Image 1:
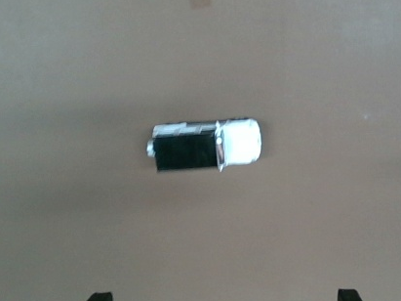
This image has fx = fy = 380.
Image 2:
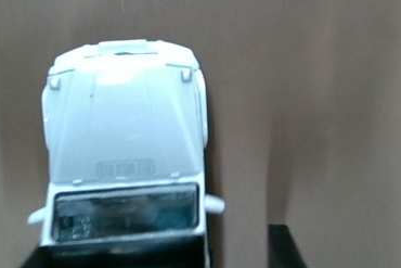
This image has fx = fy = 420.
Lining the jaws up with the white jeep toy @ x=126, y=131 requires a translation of 0.5 inches left and 2.0 inches up.
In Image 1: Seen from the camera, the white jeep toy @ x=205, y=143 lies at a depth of 16.9 inches.
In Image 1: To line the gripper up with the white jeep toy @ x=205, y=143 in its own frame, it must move 2.0 inches up.
